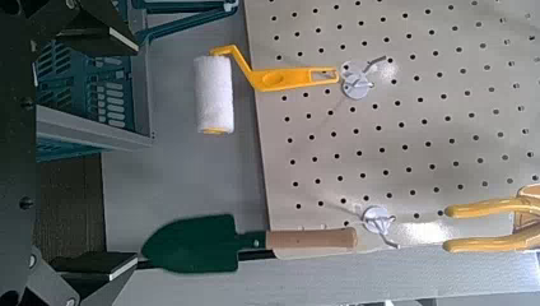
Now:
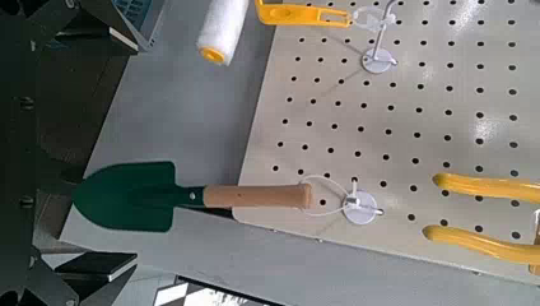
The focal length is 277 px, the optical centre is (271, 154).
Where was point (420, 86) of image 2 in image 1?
[397, 102]
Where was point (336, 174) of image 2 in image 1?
[350, 197]
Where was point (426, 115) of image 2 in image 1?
[407, 128]
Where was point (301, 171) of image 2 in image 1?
[321, 203]
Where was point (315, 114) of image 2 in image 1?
[317, 149]
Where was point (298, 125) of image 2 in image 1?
[305, 163]
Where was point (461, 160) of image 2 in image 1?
[442, 160]
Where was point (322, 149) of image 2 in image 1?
[333, 179]
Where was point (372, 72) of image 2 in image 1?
[355, 98]
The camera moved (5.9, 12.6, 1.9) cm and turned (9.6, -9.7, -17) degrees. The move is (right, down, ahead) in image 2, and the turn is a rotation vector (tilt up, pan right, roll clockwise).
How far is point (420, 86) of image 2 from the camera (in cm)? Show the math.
Same point in image 1: (397, 102)
Lens distortion: small
Without the rotation = (397, 102) rotated by (-9.6, 9.7, 17) degrees = (461, 196)
Disparity in y = 196 - 86 = 110 px
Pixels from centre = 196 - 154 = 42 px
Depth = (focal length · move down - pixels from centre · move ahead) / disparity = (277 · 12.6 - 42 · 1.9) / 110 = (3490.2 - 79.8) / 110 = 3410.4 / 110 = 31.0 cm
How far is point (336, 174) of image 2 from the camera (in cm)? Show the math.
Same point in image 1: (350, 197)
Lens distortion: small
Without the rotation = (350, 197) rotated by (-9.6, 9.7, 17) degrees = (383, 282)
Disparity in y = 282 - 174 = 108 px
Pixels from centre = 282 - 154 = 128 px
Depth = (focal length · move down - pixels from centre · move ahead) / disparity = (277 · 12.6 - 128 · 1.9) / 108 = (3490.2 - 243.2) / 108 = 3247 / 108 = 30.1 cm
